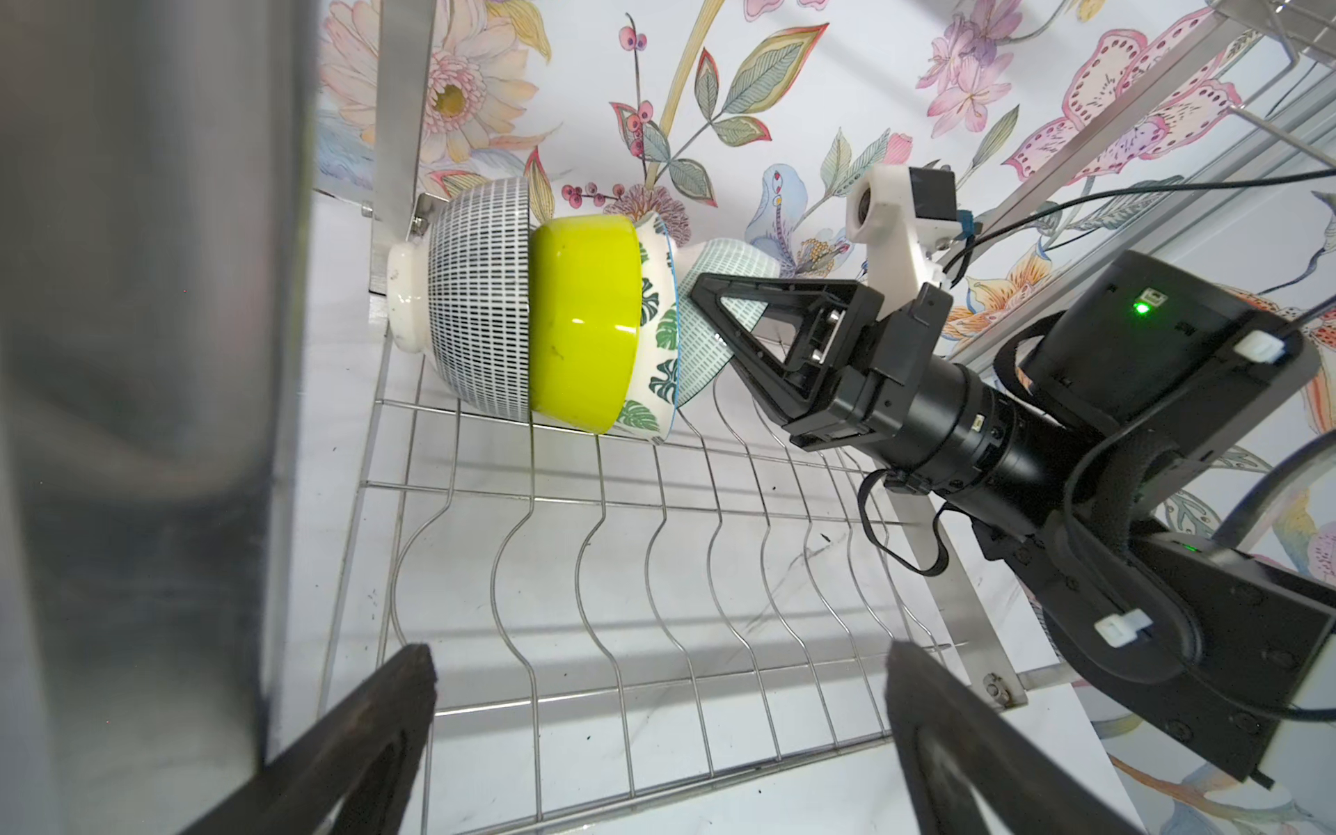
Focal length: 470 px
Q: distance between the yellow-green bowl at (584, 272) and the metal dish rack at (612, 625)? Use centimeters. 17.6 cm
